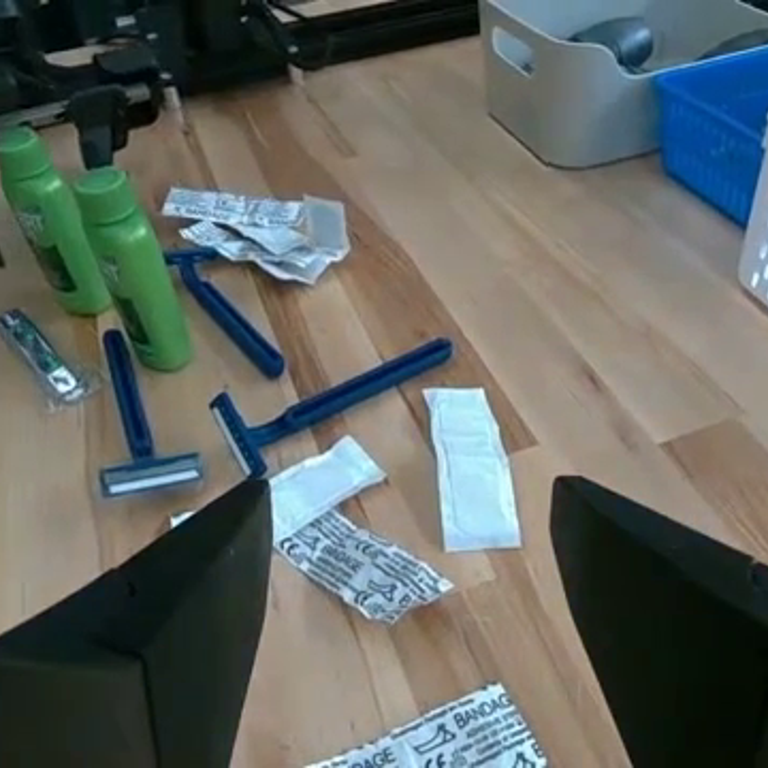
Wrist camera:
Suppose a robot drags the small green bottle located at x=126, y=252 a little to the left. Relative to the image, is that away from the centre or toward the centre?
[A] away from the centre
[B] toward the centre
-> A
Hit the small green bottle located at x=126, y=252 sideways toward the farthest side edge of the frame. Which way is that, left or right?
[A] right
[B] left
-> A
Which way should the wrist camera pan, right or left, to bring the white bin located at x=572, y=105 to the middle of the image?
[A] left
[B] right
-> B
